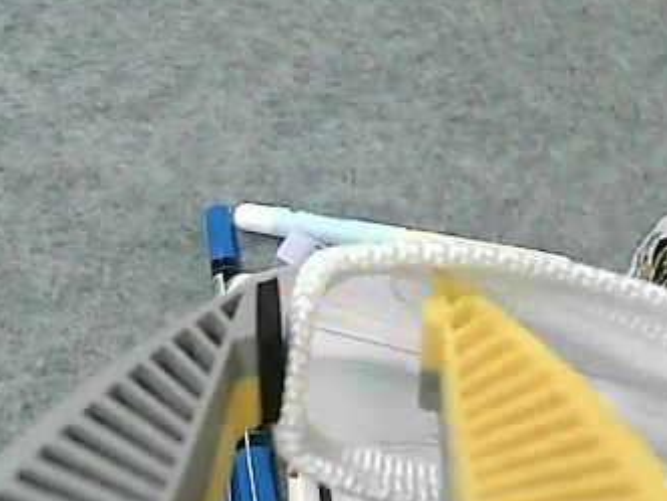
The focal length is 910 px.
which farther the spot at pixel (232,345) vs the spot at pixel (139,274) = spot at pixel (139,274)
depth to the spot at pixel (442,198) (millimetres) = 401
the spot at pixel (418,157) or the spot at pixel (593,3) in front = spot at pixel (418,157)
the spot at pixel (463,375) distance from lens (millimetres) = 111
